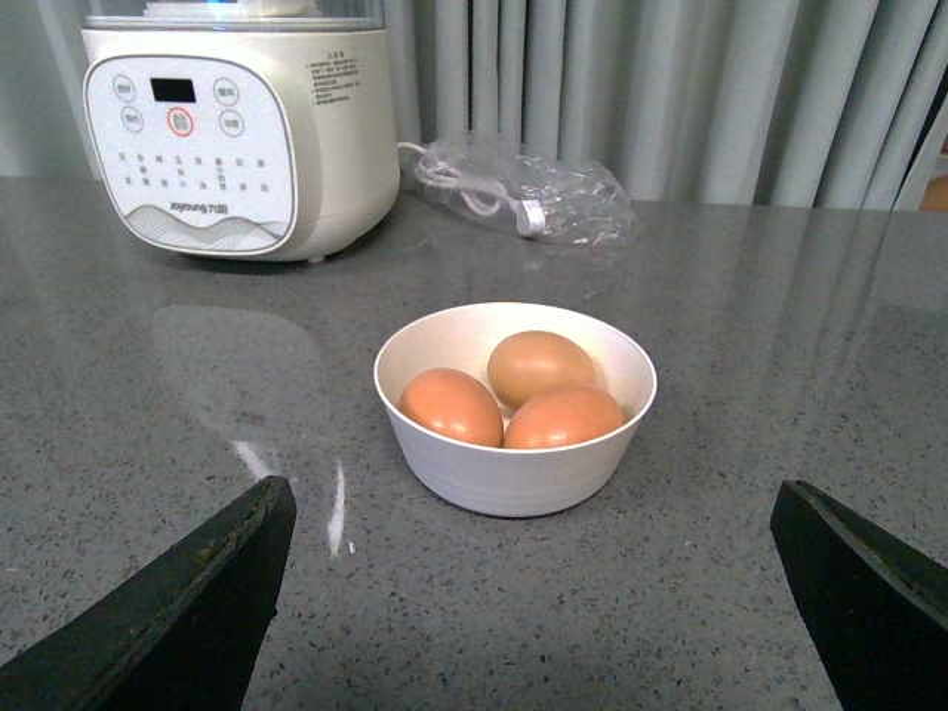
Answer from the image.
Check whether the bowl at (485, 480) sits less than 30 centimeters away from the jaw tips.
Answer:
yep
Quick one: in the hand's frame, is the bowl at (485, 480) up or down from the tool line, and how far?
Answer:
down: 7.6 centimeters
